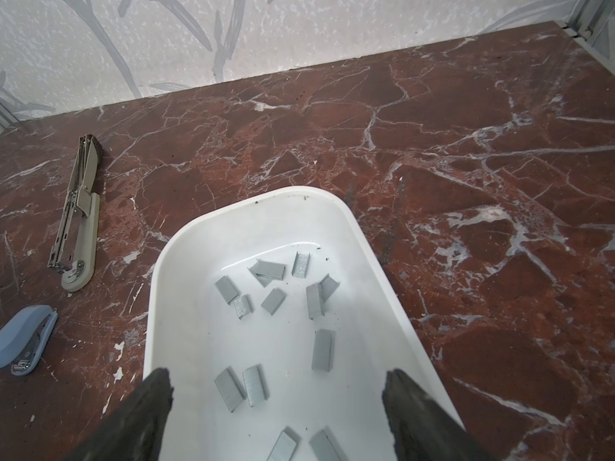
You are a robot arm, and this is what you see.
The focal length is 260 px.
> The blue stapler should sit in the middle of the final image. Trimming is not allowed, only adding canvas: which side, right or left?
left
> Laying a cloth over one half of the frame, left or right, which half leaves the blue stapler uncovered?
right
